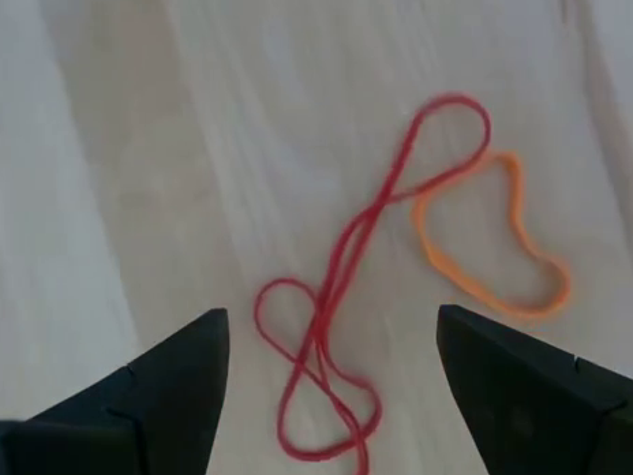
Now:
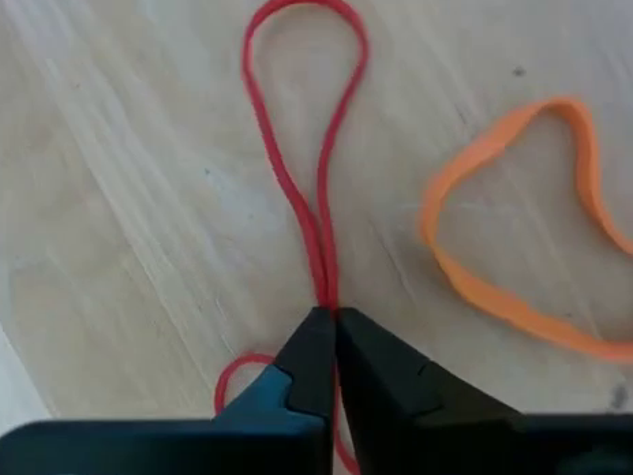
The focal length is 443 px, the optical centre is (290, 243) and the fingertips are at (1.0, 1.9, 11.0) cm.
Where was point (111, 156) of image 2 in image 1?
[221, 134]
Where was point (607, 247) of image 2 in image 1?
[520, 249]
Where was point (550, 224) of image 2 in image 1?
[490, 228]
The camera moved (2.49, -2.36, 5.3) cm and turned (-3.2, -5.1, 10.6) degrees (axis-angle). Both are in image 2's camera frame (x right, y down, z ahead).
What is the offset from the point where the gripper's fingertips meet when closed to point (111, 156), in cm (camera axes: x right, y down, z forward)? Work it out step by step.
Match in image 1: (221, 134)
Lens distortion: small
With the camera's turn undone = (221, 134) rotated by (3.2, 5.1, -10.6) degrees = (239, 120)
Disparity in x = 239 − 111 = 128 px
Pixels from centre = 239 − 290 = -51 px
Depth = (focal length × move right − pixels from centre × move ahead) ÷ disparity = (443 × 2.49 − (-51) × 5.3) ÷ 128 = (1103.07 − (-270.3)) ÷ 128 = 1373.37 ÷ 128 = 10.7 cm
Right of the camera = (x − centre x) × depth ÷ focal length = (111 − 290) × 10.7 ÷ 443 = -4.3 cm
Down from the camera = (y − centre y) × depth ÷ focal length = (156 − 243) × 10.7 ÷ 443 = -2.1 cm
From the fingertips = (right, down, depth) − fingertips = (-4.3, -2.1, 10.7) − (1.0, 1.9, 11.0) = (-5.3, -4.0, -0.3) cm
Between the fingers? no
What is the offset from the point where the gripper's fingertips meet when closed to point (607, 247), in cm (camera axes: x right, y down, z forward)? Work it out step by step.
Match in image 1: (520, 249)
Lens distortion: small
With the camera's turn undone = (520, 249) rotated by (3.2, 5.1, -10.6) degrees = (568, 175)
Disparity in y = 175 − 247 = -72 px
Pixels from centre = 175 − 243 = -68 px
Depth = (focal length × move down − pixels from centre × move ahead) ÷ disparity = (443 × (-2.36) − (-68) × 5.3) ÷ (-72) = (-1045.48 − (-360.4)) ÷ (-72) = -685.08 ÷ (-72) = 9.5 cm
Right of the camera = (x − centre x) × depth ÷ focal length = (607 − 290) × 9.5 ÷ 443 = 6.8 cm
Down from the camera = (y − centre y) × depth ÷ focal length = (247 − 243) × 9.5 ÷ 443 = 0.1 cm
From the fingertips = (right, down, depth) − fingertips = (6.8, 0.1, 9.5) − (1.0, 1.9, 11.0) = (5.8, -1.8, -1.5) cm
Between the fingers? no
